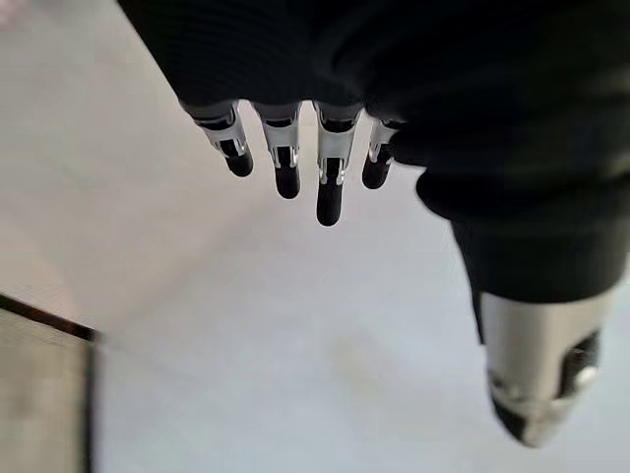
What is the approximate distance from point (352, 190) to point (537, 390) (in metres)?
0.897

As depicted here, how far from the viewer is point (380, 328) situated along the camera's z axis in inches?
24.88

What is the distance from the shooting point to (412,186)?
86.5 cm

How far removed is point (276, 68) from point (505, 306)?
73mm

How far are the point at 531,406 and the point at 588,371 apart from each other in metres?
0.019

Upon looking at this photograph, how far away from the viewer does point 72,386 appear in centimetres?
81.0

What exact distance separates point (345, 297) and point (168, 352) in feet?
1.577

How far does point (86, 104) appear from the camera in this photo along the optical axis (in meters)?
0.654

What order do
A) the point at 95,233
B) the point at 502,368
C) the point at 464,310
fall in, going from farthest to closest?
1. the point at 95,233
2. the point at 464,310
3. the point at 502,368

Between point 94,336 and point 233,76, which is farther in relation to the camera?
point 94,336

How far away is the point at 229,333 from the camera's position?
30.00 inches

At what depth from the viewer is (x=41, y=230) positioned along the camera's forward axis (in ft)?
2.455

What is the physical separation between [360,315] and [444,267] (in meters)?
0.210

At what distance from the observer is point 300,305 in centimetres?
74.0

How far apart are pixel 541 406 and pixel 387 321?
565mm

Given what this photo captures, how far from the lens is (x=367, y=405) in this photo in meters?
0.546

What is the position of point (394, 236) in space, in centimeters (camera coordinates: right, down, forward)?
(18.2, -4.6, 77.6)

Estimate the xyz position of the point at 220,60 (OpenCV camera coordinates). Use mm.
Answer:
(-22, -43, 68)

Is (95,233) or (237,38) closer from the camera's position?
(237,38)

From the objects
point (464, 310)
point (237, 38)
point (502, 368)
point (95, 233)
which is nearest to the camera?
point (237, 38)

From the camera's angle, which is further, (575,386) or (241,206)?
(241,206)

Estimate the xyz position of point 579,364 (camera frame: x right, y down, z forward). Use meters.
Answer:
(0.062, 0.026, 0.074)

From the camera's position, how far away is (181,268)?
0.953 metres
